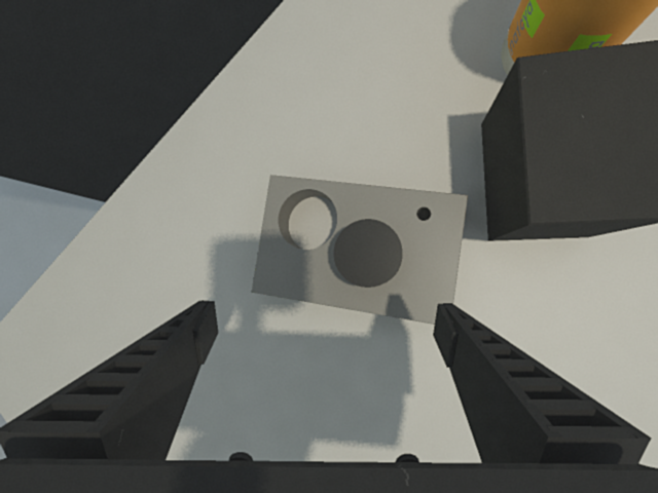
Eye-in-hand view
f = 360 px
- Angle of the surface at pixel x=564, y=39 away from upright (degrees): 0
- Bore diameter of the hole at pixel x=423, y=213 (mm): 9
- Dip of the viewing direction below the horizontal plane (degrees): 78
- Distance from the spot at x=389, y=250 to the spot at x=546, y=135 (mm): 90
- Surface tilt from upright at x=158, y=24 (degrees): 0
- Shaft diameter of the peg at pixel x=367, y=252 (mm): 38
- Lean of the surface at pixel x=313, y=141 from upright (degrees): 90
